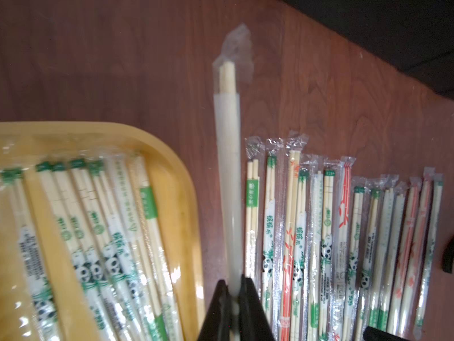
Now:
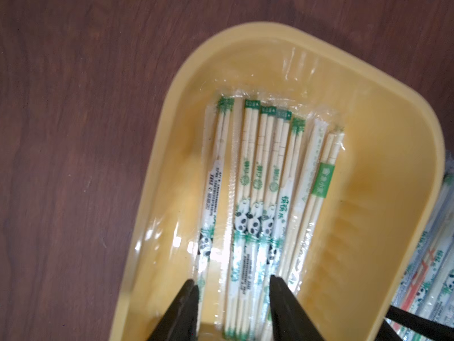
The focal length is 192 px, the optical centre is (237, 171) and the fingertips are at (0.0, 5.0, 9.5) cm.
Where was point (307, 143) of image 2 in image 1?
[110, 179]
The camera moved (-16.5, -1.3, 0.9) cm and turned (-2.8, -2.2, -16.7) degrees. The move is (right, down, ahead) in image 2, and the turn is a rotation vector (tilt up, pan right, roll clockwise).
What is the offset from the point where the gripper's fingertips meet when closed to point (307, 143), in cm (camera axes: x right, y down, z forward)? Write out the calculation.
In image 1: (110, 179)
Lens distortion: small
Without the rotation = (110, 179) rotated by (2.8, 2.2, 16.7) degrees = (124, 135)
Shift in x = 124 − 307 = -183 px
Pixels from centre = 124 − 237 = -113 px
Depth = (focal length × move right − pixels from centre × move ahead) / shift = (192 × (-16.5) − (-113) × 0.9) / (-183) = (-3168 − (-101.7)) / (-183) = -3066.3 / (-183) = 16.8 cm
Right of the camera ≈ 6.2 cm
Down from the camera ≈ -2.3 cm
Offset = (right, down, depth) − fingertips = (6.2, -2.3, 16.8) − (0.0, 5.0, 9.5) = (6.2, -7.3, 7.3) cm
Between the fingers? no
